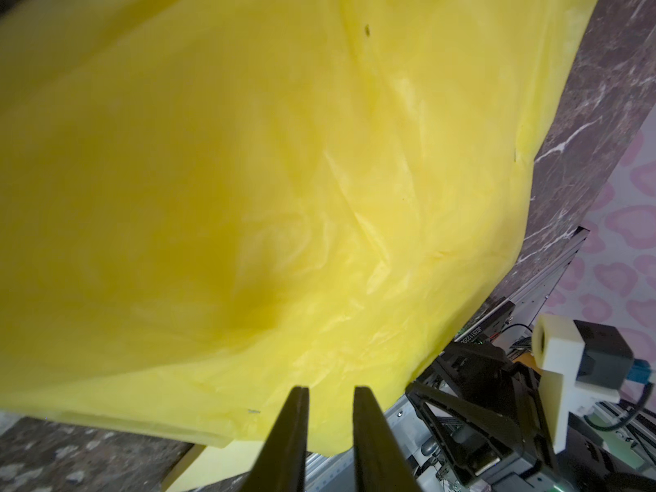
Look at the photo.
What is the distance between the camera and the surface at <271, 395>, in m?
Approximately 0.157 metres.
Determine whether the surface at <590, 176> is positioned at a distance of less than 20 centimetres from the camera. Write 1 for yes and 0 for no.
0
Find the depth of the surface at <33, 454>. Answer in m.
The camera is 0.108 metres from the surface at <33, 454>.
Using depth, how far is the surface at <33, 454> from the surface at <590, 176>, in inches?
My estimate is 19.5 inches.
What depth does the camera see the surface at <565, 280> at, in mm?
I'd say 567 millimetres.
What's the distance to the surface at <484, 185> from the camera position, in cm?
It's about 16.1 centimetres away.
